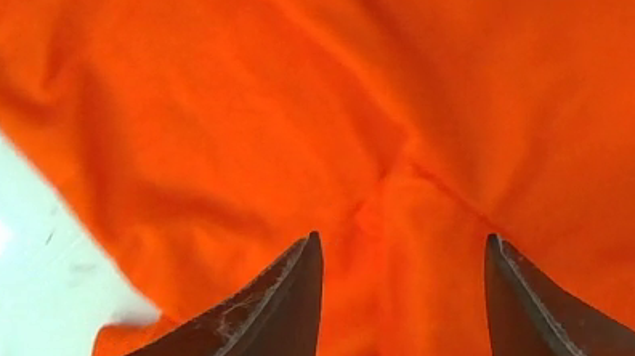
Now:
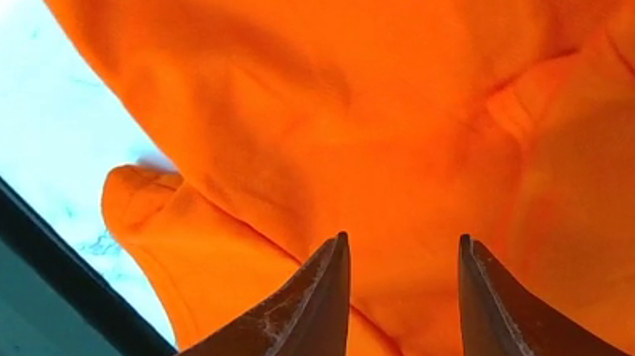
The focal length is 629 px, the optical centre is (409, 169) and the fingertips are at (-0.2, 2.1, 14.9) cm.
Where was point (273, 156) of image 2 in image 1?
[222, 285]
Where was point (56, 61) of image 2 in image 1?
[64, 256]
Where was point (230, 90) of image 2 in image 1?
[191, 242]
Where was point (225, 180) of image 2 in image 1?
[190, 306]
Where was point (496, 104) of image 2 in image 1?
[360, 217]
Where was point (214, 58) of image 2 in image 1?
[180, 222]
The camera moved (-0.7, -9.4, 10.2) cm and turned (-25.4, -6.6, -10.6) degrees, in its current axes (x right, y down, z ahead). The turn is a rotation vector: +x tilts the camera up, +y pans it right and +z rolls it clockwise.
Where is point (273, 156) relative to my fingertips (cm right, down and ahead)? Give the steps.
Same point in image 1: (222, 285)
Lens distortion: small
Corrected for the turn = (222, 285) rotated by (25.4, 6.6, 10.6) degrees = (303, -27)
Shift in y = -27 − 156 = -183 px
Pixels from centre = -27 − 169 = -196 px
Depth = (focal length × move down − pixels from centre × move ahead) / shift = (629 × (-9.4) − (-196) × 10.2) / (-183) = (-5912.6 − (-1999.2)) / (-183) = -3913.4 / (-183) = 21.4 cm
Right of the camera = (x − centre x) × depth / focal length = (273 − 409) × 21.4 / 629 = -4.6 cm
Down from the camera = (y − centre y) × depth / focal length = (156 − 169) × 21.4 / 629 = -0.4 cm
From the fingertips = (right, down, depth) − fingertips = (-4.6, -0.4, 21.4) − (-0.2, 2.1, 14.9) = (-4.4, -2.5, 6.5) cm
Is that point where the fingertips would close? no
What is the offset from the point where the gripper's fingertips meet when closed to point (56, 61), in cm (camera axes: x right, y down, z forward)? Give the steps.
Same point in image 1: (64, 256)
Lens distortion: small
Corrected for the turn = (64, 256) rotated by (25.4, 6.6, 10.6) degrees = (153, -86)
Shift in y = -86 − 61 = -147 px
Pixels from centre = -86 − 169 = -255 px
Depth = (focal length × move down − pixels from centre × move ahead) / shift = (629 × (-9.4) − (-255) × 10.2) / (-147) = (-5912.6 − (-2601)) / (-147) = -3311.6 / (-147) = 22.5 cm
Right of the camera = (x − centre x) × depth / focal length = (56 − 409) × 22.5 / 629 = -12.6 cm
Down from the camera = (y − centre y) × depth / focal length = (61 − 169) × 22.5 / 629 = -3.9 cm
From the fingertips = (right, down, depth) − fingertips = (-12.6, -3.9, 22.5) − (-0.2, 2.1, 14.9) = (-12.4, -6.0, 7.6) cm
Is that point where the fingertips would close? no
